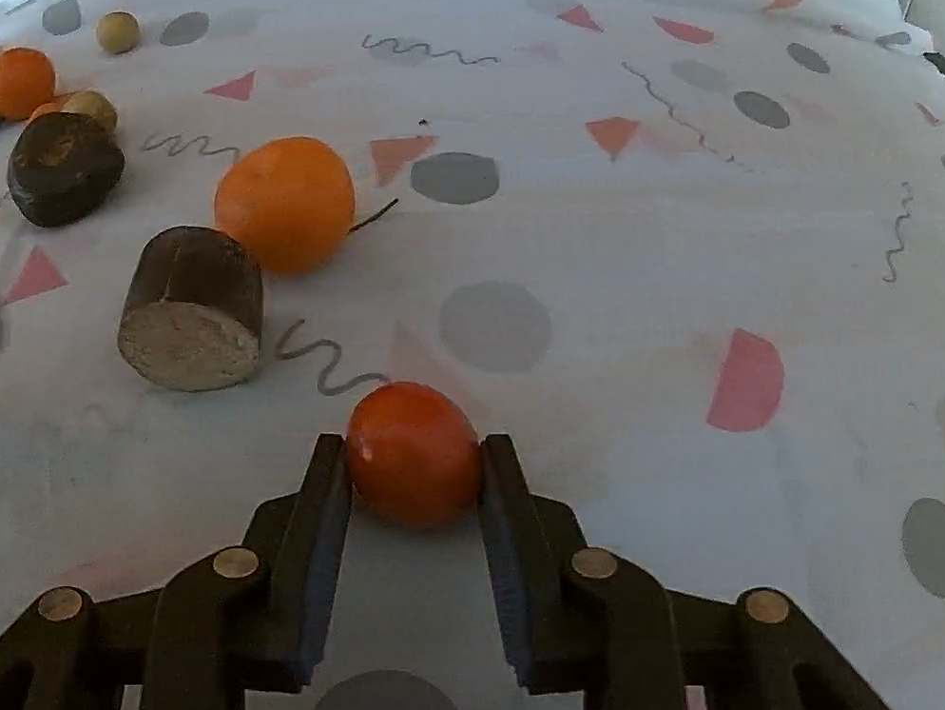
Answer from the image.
How much jaw opening does the small red-orange tomato-like fruit at [416, 455] require? Answer in a sentence. Answer: Side to side, the width of the small red-orange tomato-like fruit at [416, 455] is about 1.0 inches.
Next: the small red-orange tomato-like fruit at [416, 455] or the desk at [616, 241], which is closer to the camera? Answer in a sentence. Answer: Of the small red-orange tomato-like fruit at [416, 455] and the desk at [616, 241], the lower depth value goes to the small red-orange tomato-like fruit.
Of the large orange at [285, 203] and the dark cylinder at [193, 322], which one is farther from the camera? Answer in a sentence. Answer: Comparing the large orange at [285, 203] and the dark cylinder at [193, 322], the more distant object is the large orange.
